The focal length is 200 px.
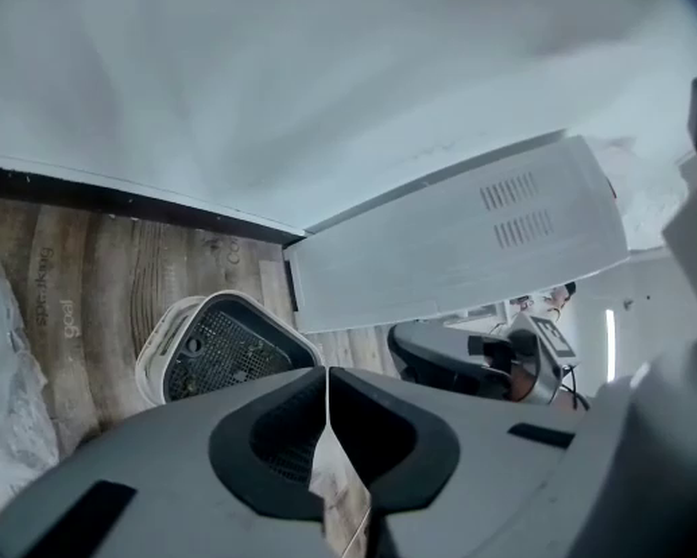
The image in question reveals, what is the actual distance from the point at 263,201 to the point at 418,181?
0.327 metres

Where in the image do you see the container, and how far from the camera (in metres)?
(217,349), 0.252 metres

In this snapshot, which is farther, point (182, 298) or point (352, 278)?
point (352, 278)

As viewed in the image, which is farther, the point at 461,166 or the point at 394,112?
the point at 461,166

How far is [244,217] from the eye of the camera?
1.249ft

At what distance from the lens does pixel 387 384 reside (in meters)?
0.085

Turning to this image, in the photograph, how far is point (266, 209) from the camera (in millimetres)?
392

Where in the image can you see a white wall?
[293,76]

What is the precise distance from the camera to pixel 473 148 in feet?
1.071

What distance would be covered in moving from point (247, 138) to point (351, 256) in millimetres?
337

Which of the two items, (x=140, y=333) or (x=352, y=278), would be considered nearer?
(x=140, y=333)

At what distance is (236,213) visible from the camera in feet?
1.184

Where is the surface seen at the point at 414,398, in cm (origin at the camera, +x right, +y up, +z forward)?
(2.7, -4.7, 7.4)

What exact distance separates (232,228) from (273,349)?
0.282 meters

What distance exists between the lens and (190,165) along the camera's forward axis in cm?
20.8

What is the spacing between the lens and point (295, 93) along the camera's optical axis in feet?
0.545

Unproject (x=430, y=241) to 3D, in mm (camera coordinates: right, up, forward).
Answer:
(169, 75, 406)

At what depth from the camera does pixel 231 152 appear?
0.218 meters

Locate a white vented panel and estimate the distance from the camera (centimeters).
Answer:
(465,232), 37.3 centimeters

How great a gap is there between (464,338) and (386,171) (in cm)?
33.0
